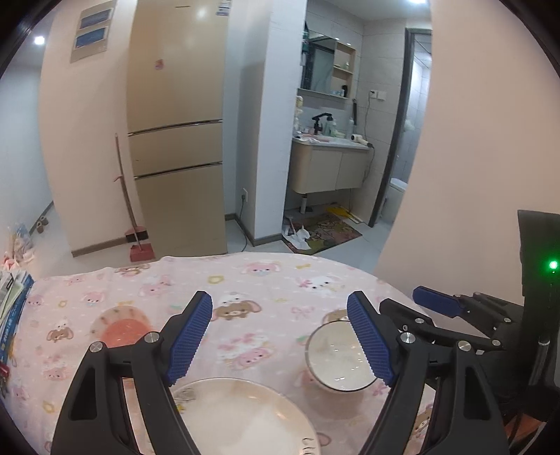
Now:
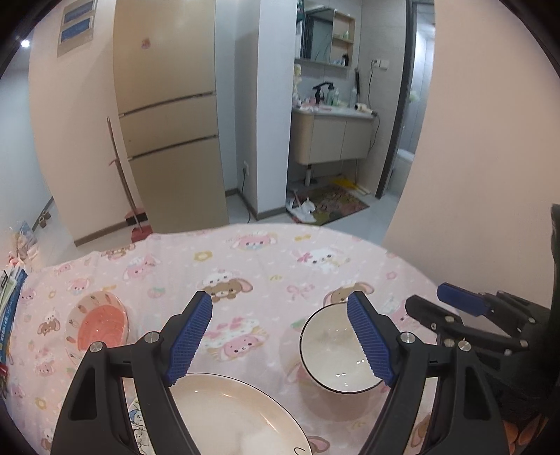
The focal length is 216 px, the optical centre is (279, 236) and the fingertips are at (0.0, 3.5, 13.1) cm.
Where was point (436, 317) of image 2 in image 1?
[408, 319]
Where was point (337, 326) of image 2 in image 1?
[335, 339]
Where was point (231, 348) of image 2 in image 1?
[244, 359]
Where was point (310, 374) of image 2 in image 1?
[315, 377]
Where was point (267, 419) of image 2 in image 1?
[278, 415]
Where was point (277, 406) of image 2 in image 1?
[286, 402]
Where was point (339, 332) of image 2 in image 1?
[336, 345]
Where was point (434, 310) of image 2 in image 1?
[406, 313]
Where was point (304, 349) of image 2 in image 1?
[310, 356]
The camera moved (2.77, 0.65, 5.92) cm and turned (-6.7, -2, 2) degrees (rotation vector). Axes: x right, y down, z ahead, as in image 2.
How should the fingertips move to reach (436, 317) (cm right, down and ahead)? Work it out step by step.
Same point in image 1: (408, 319)
Lens distortion: too large to triangulate
Estimated depth ≈ 11.2 cm
Right of the camera ≈ 10.9 cm
Down from the camera ≈ 5.6 cm
Offset = (right, down, depth) − fingertips = (10.9, 5.6, 11.2) − (0.0, 3.5, 13.1) = (10.9, 2.1, -1.9) cm
Between the fingers? no
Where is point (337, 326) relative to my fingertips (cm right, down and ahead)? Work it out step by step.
Same point in image 1: (335, 339)
Lens distortion: too large to triangulate
Estimated depth ≈ 26.3 cm
Right of the camera ≈ 7.7 cm
Down from the camera ≈ 12.0 cm
Offset = (right, down, depth) − fingertips = (7.7, 12.0, 26.3) − (0.0, 3.5, 13.1) = (7.7, 8.5, 13.2) cm
Between the fingers? no
